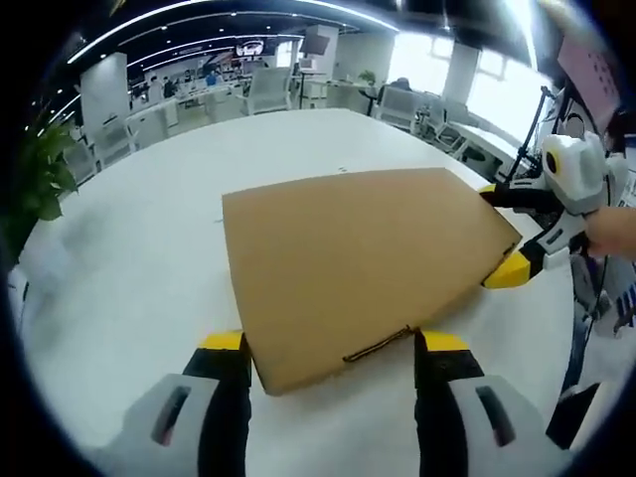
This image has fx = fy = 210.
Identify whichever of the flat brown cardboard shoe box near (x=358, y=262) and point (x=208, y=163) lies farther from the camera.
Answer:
point (x=208, y=163)
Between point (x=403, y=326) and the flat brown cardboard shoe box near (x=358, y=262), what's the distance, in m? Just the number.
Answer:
0.048
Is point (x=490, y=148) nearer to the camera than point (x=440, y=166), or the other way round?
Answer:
point (x=440, y=166)
